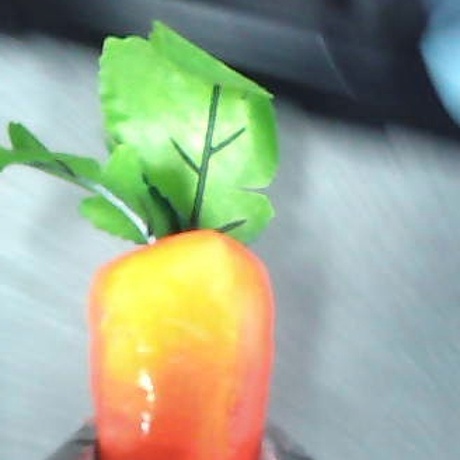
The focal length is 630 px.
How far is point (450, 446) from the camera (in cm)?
16.8
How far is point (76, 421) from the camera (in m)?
0.171
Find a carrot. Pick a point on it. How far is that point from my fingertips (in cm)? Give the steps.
Where the fingertips would meet: pixel (179, 438), depth ≈ 13.4 cm
Carrot: pixel (183, 307), depth ≈ 10.8 cm
Ahead = object depth - fingertip depth = 10.8 - 13.4 = -2.6 cm
Right of the fingertips ≈ 0.1 cm
Down from the fingertips ≈ -2.7 cm
Straight-line distance = √(ahead² + right² + down²) = √((-2.6)² + 0.1² + (-2.7)²) = 3.7 cm
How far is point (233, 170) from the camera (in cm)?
14.1
